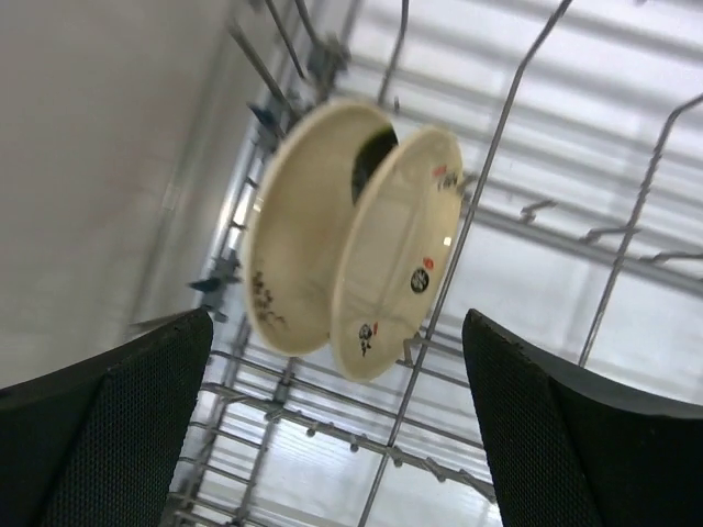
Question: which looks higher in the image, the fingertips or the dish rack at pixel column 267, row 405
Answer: The fingertips.

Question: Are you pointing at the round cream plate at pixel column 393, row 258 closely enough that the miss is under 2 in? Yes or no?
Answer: No.

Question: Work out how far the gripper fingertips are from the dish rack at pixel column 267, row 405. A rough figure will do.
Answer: 8 in.

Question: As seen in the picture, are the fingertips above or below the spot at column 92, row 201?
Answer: Below.

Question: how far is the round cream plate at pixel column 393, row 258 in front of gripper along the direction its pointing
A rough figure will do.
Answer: 4 in.

